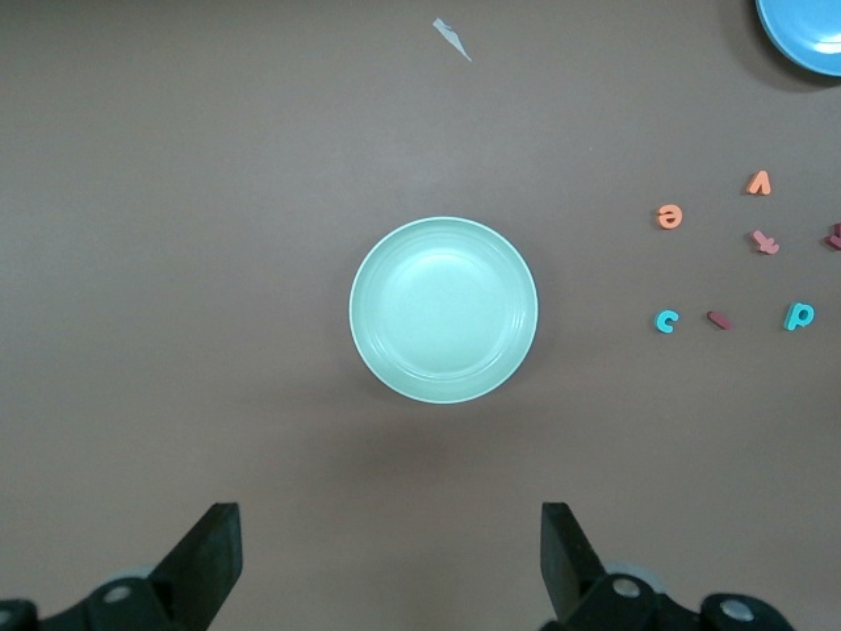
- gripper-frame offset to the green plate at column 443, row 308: 1 in to the right, 2 in up and 16 in forward.
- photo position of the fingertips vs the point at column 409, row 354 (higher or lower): Lower.
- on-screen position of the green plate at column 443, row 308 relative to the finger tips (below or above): Above.
